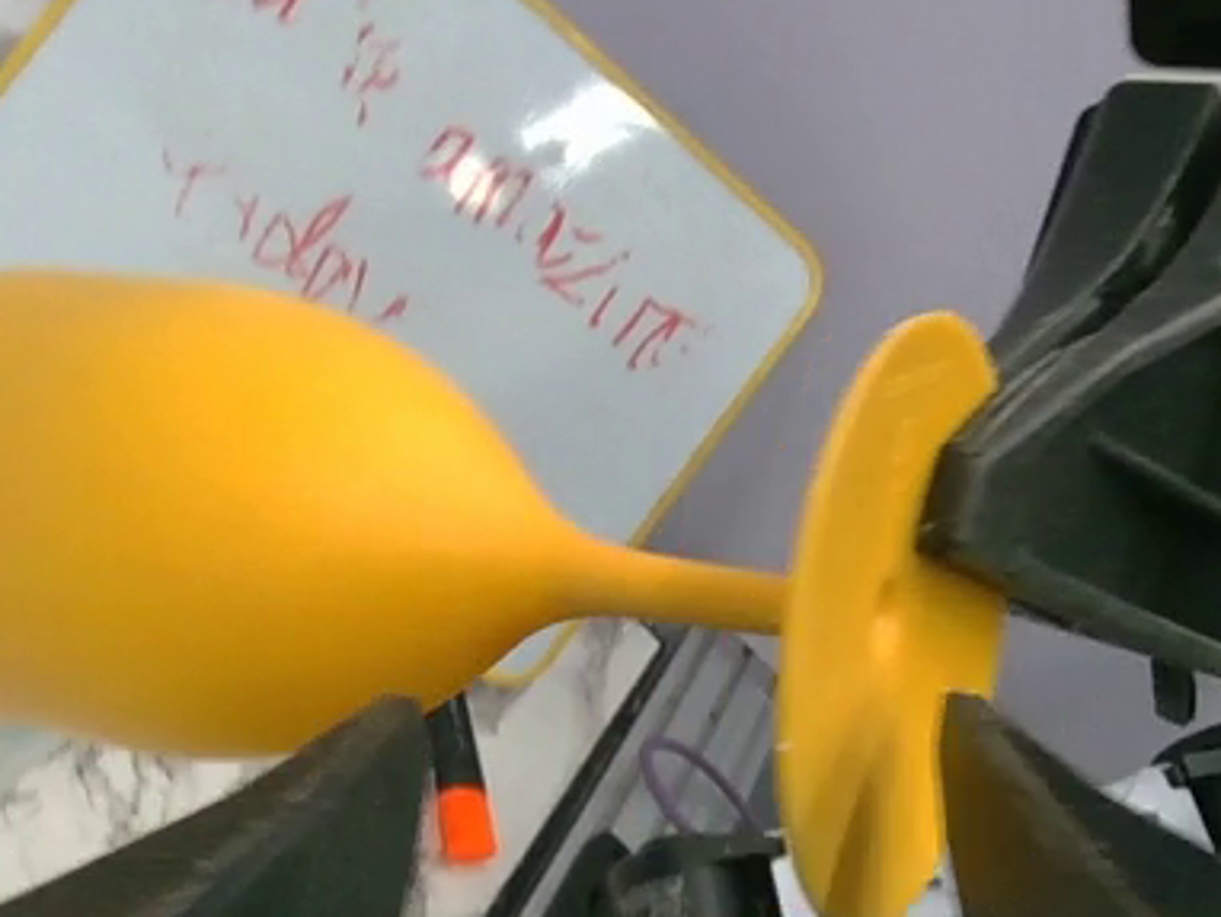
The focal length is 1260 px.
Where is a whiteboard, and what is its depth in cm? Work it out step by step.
Position in the image: (292, 84)
Edge pixels: (52, 7), (681, 484)
Apparent size = √((681 - 52)² + (484 - 7)²) = 789 px
True size ≈ 34.8 cm
Distance = focal length · true size / apparent size = 1260 · 34.8 / 789 = 55.6 cm
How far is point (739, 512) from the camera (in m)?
0.81
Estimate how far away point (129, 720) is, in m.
0.18
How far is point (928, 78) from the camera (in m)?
0.64
